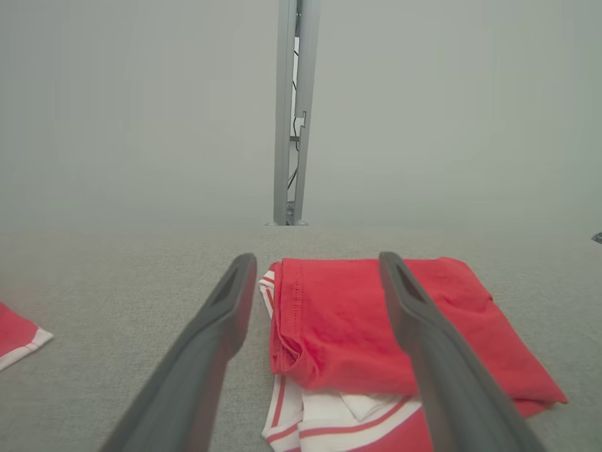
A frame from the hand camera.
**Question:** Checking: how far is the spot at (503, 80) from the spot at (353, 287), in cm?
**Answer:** 70.1

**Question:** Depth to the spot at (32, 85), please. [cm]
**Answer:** 58.9

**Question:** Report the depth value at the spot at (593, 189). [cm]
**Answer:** 81.1

